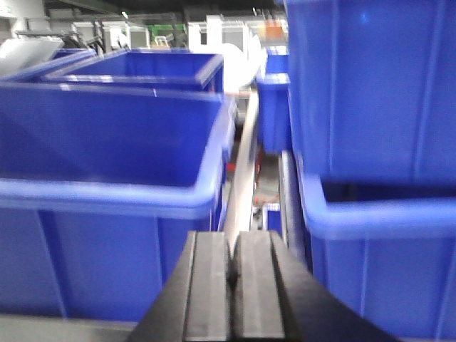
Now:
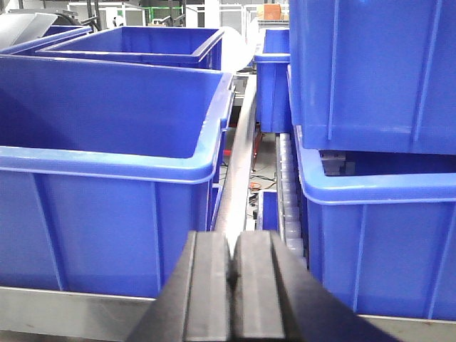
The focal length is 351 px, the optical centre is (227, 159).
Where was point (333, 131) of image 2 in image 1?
[334, 160]
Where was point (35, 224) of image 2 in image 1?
[40, 256]
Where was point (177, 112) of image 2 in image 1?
[180, 136]
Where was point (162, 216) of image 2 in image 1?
[165, 248]
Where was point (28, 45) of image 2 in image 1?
[34, 70]
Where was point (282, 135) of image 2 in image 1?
[284, 153]
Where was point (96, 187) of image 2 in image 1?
[100, 219]
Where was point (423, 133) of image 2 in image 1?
[424, 160]
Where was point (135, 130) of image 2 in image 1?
[139, 155]
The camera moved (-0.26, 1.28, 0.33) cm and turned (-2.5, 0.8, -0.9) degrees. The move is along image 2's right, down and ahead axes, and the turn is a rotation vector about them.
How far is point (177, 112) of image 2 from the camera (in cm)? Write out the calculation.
In image 1: (180, 136)
Lens distortion: small
Without the rotation = (180, 136) rotated by (2.5, -0.8, 0.9) degrees = (175, 120)
Parallax in y = 120 - 112 = 8 px, too small to triangulate
Depth by eye ≈ 58.1 cm
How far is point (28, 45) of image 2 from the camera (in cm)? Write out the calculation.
In image 1: (34, 70)
Lens distortion: small
Without the rotation = (34, 70) rotated by (2.5, -0.8, 0.9) degrees = (27, 50)
Parallax in y = 50 - 45 = 5 px, too small to triangulate
Depth by eye ≈ 75.8 cm
